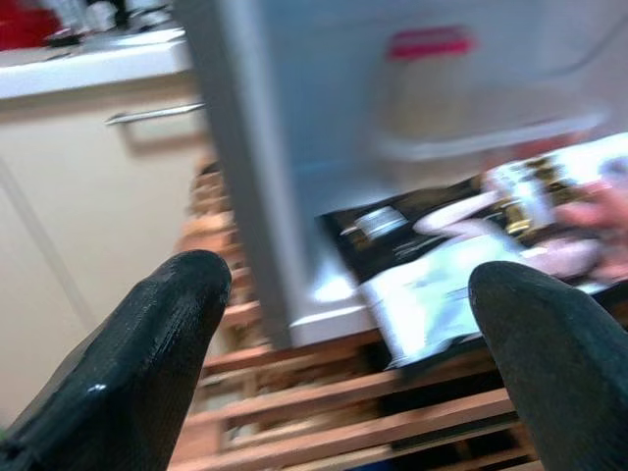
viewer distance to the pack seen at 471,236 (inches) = 9.2
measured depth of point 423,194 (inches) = 11.3
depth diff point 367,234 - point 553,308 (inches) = 7.8
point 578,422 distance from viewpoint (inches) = 2.5
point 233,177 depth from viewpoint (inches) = 7.9
